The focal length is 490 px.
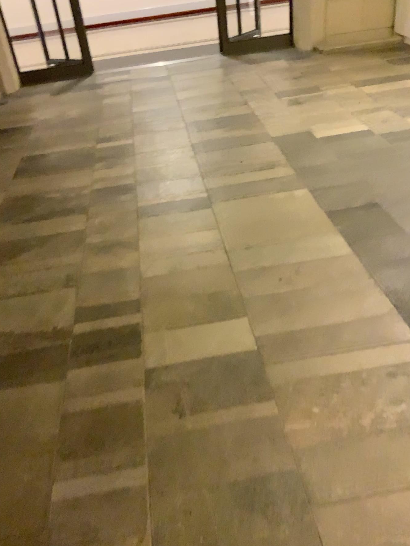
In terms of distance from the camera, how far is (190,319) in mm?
2119

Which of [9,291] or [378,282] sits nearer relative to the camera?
[378,282]

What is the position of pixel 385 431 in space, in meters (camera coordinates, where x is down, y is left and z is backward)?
(0.50, -0.57, -1.58)

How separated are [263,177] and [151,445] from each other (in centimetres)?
204

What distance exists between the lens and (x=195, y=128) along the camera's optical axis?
402cm

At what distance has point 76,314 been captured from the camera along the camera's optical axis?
2.23 metres

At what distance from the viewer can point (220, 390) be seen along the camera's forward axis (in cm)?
178

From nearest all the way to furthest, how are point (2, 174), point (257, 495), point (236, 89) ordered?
point (257, 495)
point (2, 174)
point (236, 89)

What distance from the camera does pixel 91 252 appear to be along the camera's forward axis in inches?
104

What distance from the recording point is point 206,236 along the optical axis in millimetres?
2656

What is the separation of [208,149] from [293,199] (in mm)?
1016

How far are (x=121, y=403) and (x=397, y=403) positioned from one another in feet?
3.12

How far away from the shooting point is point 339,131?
3672 mm

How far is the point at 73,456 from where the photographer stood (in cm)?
162

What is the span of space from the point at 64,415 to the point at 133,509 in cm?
47

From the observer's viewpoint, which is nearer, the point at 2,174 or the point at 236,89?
the point at 2,174

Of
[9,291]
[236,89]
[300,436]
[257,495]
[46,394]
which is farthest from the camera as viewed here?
[236,89]

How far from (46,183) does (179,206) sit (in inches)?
43.6

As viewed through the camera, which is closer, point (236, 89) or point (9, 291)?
point (9, 291)

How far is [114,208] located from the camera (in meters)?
3.02

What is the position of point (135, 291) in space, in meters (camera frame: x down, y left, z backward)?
(0.09, 0.33, -2.32)

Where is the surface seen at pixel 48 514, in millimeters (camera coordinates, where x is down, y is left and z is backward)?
(713, 463, -1468)

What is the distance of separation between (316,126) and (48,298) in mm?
2512
